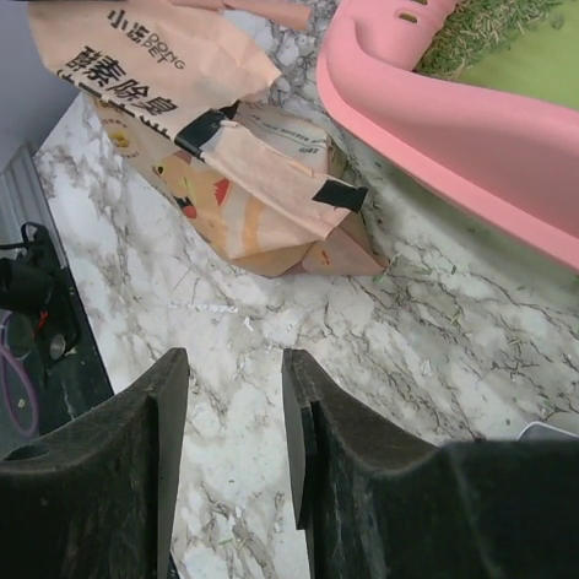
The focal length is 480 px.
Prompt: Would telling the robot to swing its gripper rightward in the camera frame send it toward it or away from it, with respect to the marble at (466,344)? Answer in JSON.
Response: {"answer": "toward it"}

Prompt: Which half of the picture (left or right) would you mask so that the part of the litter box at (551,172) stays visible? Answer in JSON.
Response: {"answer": "left"}

